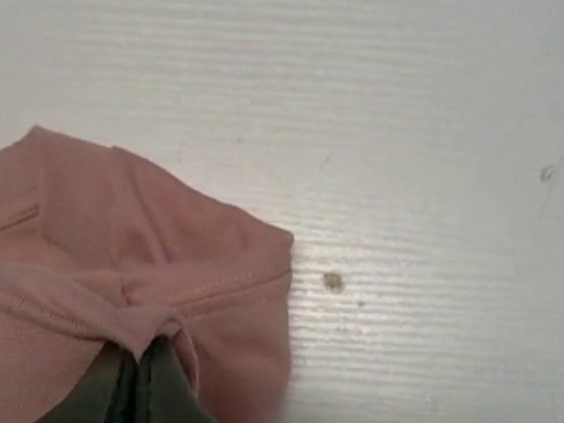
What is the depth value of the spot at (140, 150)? about 24.4 cm
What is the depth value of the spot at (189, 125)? about 24.6 cm
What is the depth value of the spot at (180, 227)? about 22.7 cm
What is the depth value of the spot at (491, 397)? about 22.9 cm
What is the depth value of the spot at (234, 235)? about 23.0 cm
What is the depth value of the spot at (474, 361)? about 23.1 cm
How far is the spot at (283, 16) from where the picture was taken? about 25.5 cm
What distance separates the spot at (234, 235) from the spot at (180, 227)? about 1.7 cm
